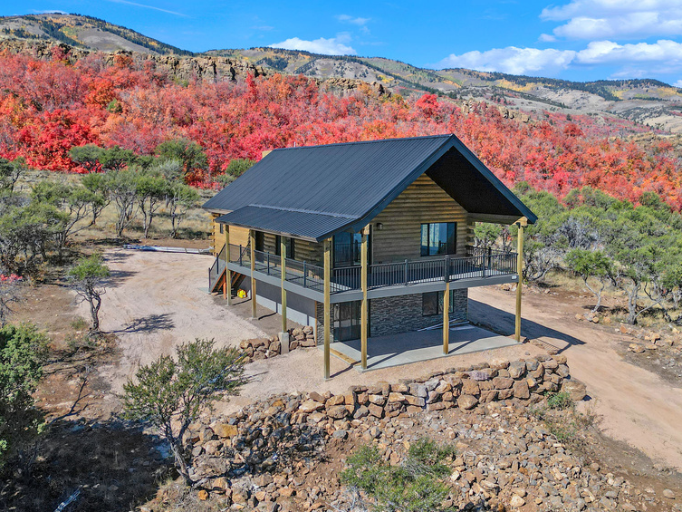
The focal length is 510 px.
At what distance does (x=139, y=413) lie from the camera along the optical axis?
11.7 m

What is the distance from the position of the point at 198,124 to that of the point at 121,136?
11.7m

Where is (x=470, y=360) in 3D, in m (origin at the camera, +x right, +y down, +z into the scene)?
(4.73, 3.79, 18.38)

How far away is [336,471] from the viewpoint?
44.5 feet

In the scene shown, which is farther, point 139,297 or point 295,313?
point 139,297

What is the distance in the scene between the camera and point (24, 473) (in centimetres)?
1275

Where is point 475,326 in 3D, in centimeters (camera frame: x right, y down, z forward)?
(601, 316, 2259)

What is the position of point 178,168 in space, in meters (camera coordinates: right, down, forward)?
(-16.25, -8.85, 52.13)

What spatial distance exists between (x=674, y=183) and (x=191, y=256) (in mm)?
58484

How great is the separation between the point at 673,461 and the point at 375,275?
35.5ft

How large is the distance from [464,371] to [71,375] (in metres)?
13.6

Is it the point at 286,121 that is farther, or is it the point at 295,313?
the point at 286,121

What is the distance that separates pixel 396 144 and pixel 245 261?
8.81 metres

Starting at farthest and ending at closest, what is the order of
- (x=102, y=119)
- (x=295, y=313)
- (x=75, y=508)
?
(x=102, y=119)
(x=295, y=313)
(x=75, y=508)

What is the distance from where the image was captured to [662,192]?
2302 inches

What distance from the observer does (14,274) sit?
92.0ft

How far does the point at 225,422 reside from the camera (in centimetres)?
1472

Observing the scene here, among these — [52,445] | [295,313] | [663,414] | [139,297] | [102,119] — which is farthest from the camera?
[102,119]

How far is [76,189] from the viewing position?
3870 cm

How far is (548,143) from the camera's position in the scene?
72.7m

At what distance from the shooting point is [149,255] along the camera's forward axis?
36.9 m

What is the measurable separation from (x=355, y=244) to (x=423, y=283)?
3.09 meters

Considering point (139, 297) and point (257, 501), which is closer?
point (257, 501)
